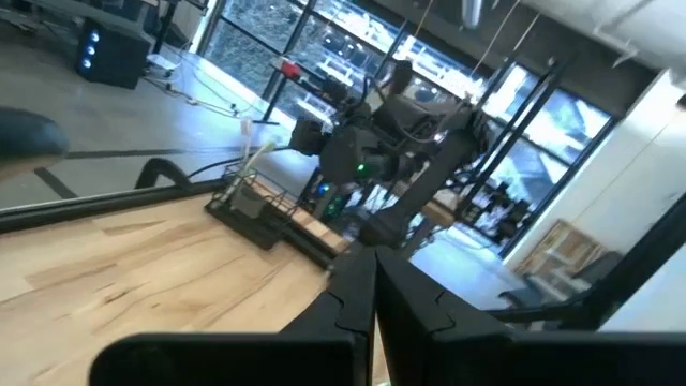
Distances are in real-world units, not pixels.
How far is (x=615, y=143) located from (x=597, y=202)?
2.157ft

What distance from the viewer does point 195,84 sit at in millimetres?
4632

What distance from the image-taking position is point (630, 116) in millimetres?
3627

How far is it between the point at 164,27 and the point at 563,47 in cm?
459.7

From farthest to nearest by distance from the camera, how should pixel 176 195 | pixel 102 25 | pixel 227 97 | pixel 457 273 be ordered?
pixel 227 97 > pixel 457 273 > pixel 102 25 > pixel 176 195

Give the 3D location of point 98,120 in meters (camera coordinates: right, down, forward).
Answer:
(-1.803, -0.552, 2.506)

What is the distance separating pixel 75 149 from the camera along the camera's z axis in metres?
2.07

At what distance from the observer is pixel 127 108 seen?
9.600 ft

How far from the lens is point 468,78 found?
4085 millimetres

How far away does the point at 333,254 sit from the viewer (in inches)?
30.06

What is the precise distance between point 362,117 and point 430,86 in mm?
4044

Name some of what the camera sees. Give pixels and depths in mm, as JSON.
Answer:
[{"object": "table", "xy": [129, 268], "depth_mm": 462}]

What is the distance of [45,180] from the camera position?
171.7 cm

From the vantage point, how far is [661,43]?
129.06 inches

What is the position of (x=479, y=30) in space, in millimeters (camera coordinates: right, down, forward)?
(1551, -1913, 3978)

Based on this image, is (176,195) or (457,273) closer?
(176,195)

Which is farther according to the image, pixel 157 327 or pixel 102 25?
pixel 102 25

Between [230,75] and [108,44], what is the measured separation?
2.39m
